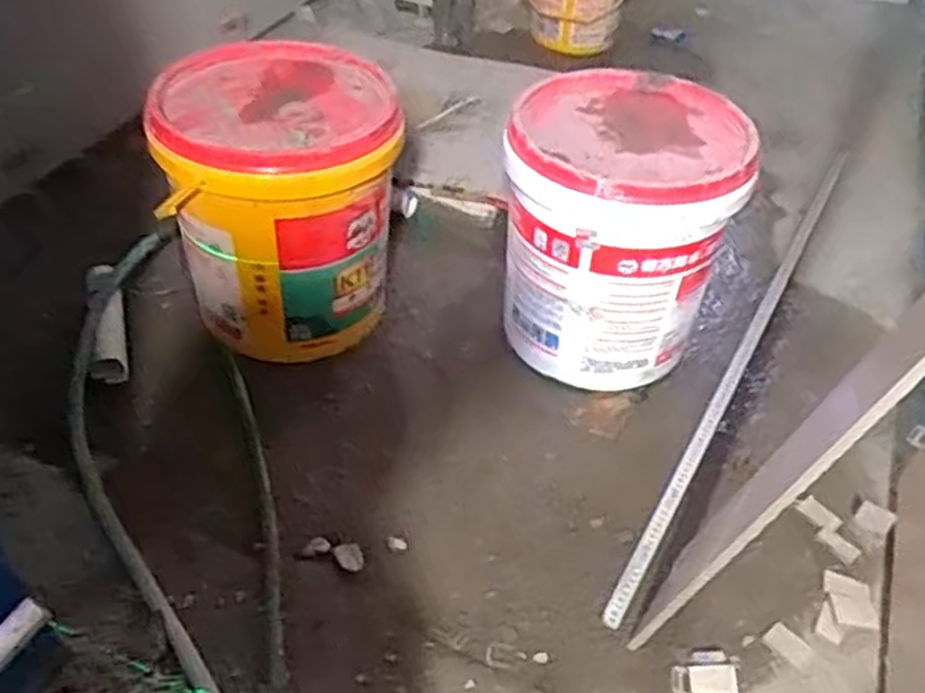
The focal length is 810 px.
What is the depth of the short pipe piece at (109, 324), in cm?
113.0
